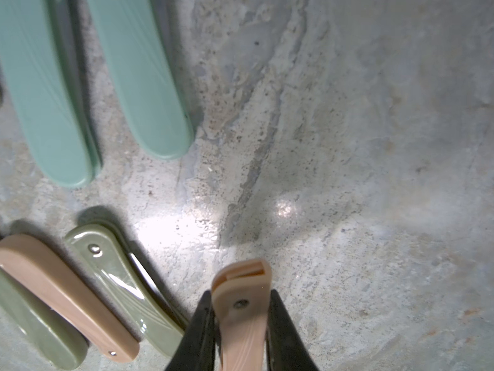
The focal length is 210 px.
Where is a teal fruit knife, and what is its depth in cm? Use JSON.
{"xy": [28, 20], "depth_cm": 6.3}
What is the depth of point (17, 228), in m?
0.105
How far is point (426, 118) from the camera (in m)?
0.088
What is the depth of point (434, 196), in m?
0.105
